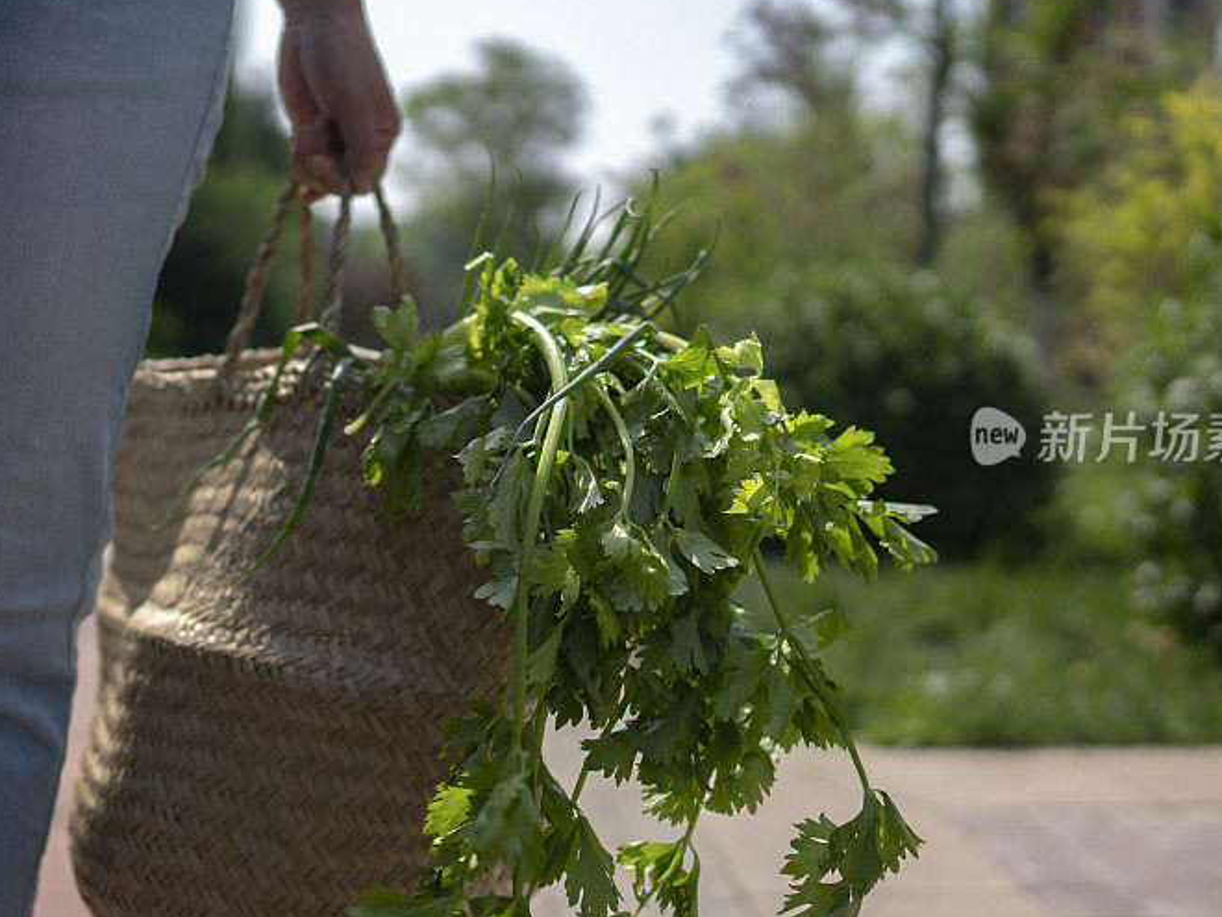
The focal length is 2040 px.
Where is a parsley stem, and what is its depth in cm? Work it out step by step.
Position in the image: (536, 508)
Endpoints: (513, 745), (550, 334)
Size in the image = sqrt((550 - 513)^2 + (745 - 334)^2) = 413 px
Actual size: about 25.5 cm
Depth = focal length * actual size / size in the image = 2040 * 25.5 / 413 = 126.0 cm
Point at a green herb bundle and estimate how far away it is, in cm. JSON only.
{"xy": [623, 580], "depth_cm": 124.2}
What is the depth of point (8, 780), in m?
1.264
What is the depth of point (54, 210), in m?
1.257
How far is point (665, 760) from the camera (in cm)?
125.9
